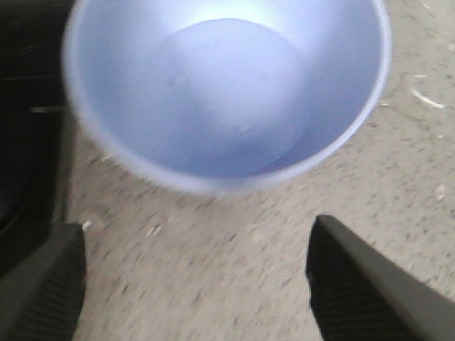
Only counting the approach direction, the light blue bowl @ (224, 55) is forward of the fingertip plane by 18.5 cm.
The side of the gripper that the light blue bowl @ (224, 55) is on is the right.
